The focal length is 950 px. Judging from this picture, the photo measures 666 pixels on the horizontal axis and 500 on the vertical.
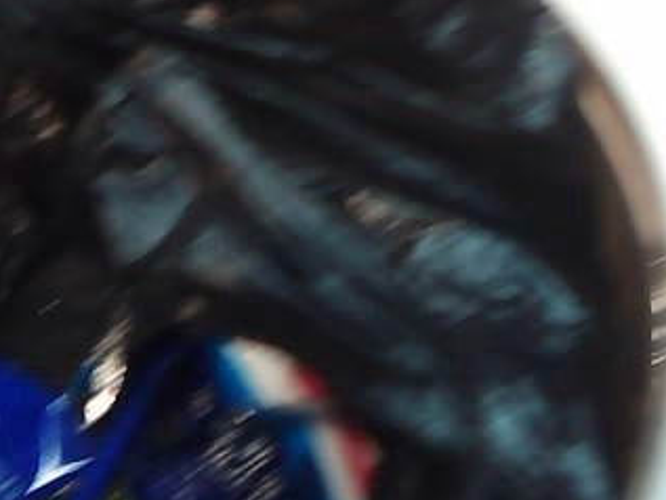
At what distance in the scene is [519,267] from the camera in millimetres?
180

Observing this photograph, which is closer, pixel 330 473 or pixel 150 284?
pixel 150 284

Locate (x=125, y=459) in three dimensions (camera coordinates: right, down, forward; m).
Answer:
(-0.047, 0.047, 0.216)

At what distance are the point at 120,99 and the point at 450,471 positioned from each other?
3.04 inches

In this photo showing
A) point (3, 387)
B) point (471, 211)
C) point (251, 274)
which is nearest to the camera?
point (251, 274)

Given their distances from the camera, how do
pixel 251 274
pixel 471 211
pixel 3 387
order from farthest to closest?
pixel 3 387 → pixel 471 211 → pixel 251 274

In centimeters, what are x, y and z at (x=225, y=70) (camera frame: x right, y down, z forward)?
(-2.0, -3.4, 18.0)

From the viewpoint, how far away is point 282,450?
206 mm

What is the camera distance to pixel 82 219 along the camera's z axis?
155 mm

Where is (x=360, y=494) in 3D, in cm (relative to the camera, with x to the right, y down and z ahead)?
(0.5, 4.7, 18.5)

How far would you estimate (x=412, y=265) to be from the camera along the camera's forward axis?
0.535 ft

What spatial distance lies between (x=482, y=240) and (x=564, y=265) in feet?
0.07

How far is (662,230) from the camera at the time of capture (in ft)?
0.63

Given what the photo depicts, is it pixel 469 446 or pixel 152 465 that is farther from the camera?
pixel 152 465

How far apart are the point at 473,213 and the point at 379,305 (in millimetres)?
43

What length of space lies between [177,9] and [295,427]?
88 millimetres

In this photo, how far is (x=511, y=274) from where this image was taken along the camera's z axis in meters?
0.18

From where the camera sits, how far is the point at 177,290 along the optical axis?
15.3cm

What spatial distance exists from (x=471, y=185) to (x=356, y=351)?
5.7 cm

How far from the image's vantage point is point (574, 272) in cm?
18.9

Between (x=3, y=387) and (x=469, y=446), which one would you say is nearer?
(x=469, y=446)

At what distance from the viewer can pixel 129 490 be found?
215 mm
